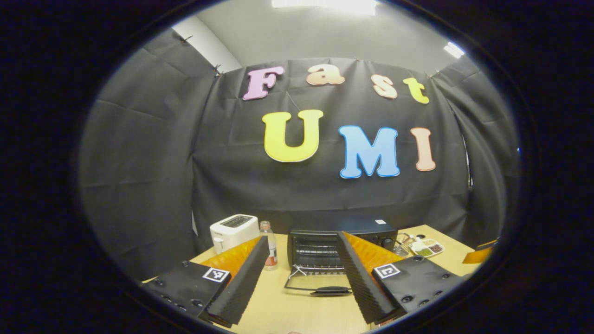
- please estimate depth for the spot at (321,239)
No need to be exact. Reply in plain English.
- 40 centimeters or so.
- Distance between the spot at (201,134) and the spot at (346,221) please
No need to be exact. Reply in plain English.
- It's about 106 centimeters.
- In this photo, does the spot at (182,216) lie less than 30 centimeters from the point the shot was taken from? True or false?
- False.
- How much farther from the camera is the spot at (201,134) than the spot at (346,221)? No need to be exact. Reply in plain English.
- Depth difference is 35 centimeters.
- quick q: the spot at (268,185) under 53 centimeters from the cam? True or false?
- False.
